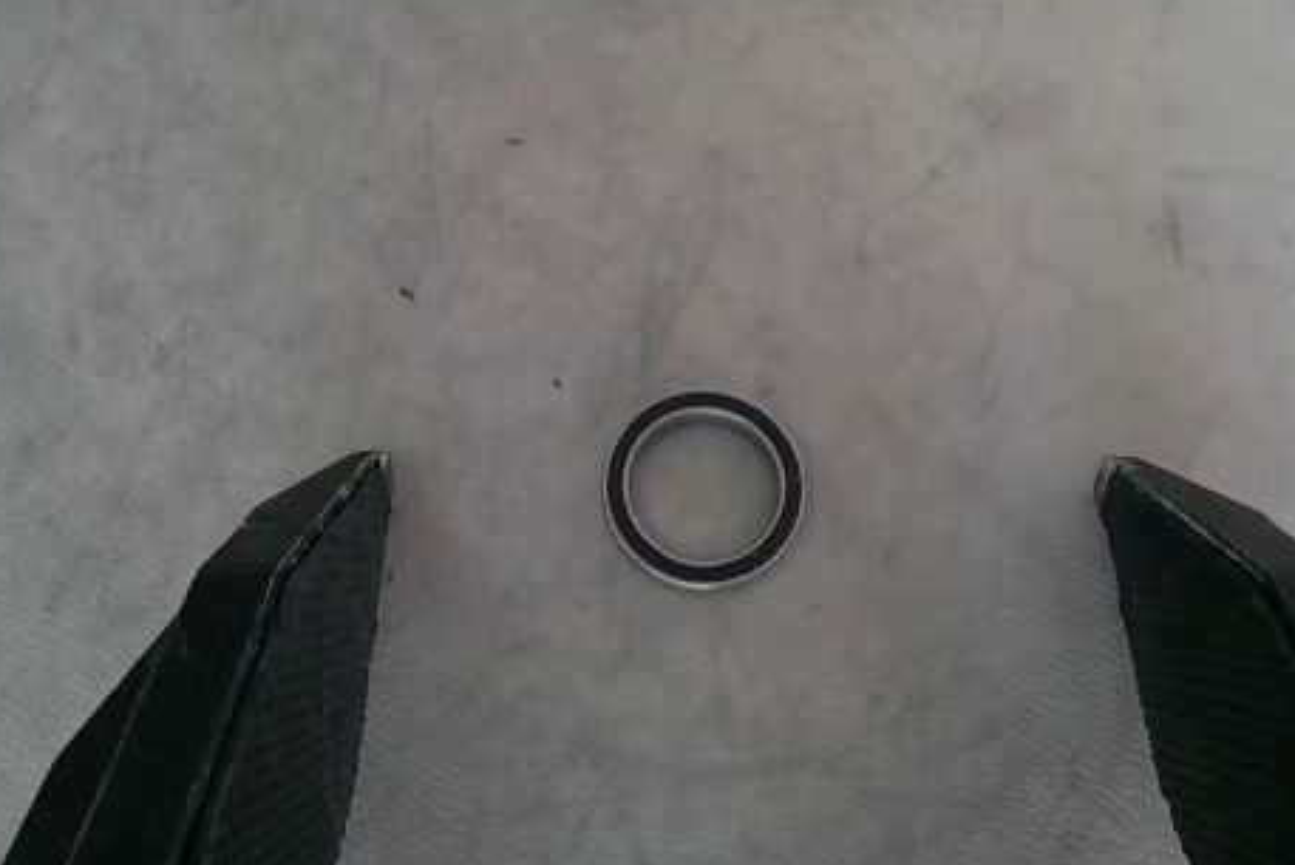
Question: From this photo, how wide is the small washer at pixel column 692, row 409 in cm? No need to be exact. Tell me briefly.
Answer: Best guess: 2 cm.

